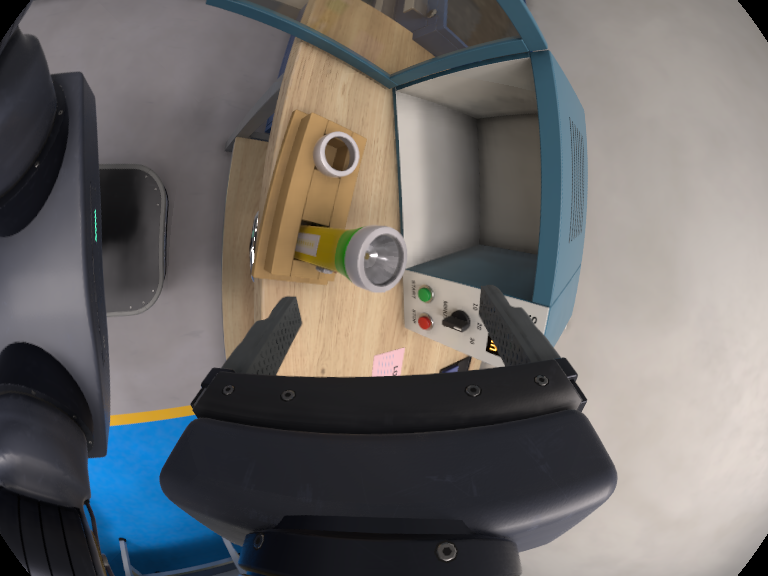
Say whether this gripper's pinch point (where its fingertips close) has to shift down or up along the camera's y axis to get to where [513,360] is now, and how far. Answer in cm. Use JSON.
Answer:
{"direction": "down", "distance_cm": 2.1}

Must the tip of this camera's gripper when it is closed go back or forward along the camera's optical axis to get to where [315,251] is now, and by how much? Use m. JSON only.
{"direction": "forward", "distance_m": 0.085}

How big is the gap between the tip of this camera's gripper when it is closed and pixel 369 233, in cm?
5.7

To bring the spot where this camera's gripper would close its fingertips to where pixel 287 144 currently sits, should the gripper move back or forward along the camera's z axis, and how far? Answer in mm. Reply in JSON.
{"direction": "forward", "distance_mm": 101}

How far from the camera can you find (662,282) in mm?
410

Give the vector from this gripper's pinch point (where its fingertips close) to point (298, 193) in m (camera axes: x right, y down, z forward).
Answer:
(-0.091, -0.108, 0.100)

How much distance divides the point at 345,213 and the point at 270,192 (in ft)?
0.29

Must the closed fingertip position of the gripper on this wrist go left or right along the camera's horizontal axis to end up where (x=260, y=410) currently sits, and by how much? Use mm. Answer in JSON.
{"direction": "left", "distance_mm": 36}

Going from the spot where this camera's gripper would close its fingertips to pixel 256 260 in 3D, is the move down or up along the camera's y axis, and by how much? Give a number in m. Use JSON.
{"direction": "up", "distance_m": 0.041}

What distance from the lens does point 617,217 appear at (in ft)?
1.60

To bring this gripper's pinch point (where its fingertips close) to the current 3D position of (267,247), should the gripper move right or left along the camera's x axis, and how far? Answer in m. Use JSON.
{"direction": "left", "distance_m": 0.130}

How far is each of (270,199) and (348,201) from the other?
90 mm

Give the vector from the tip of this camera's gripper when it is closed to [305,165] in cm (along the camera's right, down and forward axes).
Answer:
(-8.5, -13.8, 9.6)

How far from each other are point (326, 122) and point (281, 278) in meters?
0.18

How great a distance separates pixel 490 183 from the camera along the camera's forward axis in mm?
518

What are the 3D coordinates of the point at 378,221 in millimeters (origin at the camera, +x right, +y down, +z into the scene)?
(-8, -98, 396)

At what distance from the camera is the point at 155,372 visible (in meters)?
0.87

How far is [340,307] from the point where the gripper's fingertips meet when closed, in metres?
0.23

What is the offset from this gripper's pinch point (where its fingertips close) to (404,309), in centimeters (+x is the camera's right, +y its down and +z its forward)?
(3.2, 2.6, 30.2)

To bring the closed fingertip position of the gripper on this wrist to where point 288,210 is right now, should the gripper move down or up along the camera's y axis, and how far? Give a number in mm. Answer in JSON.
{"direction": "up", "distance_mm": 89}
